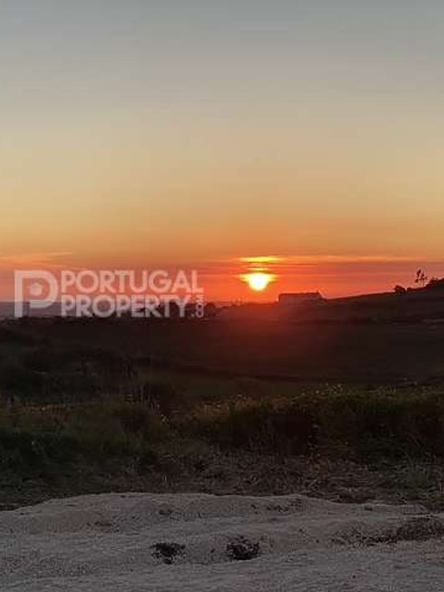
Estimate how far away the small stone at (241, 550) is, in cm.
689.5
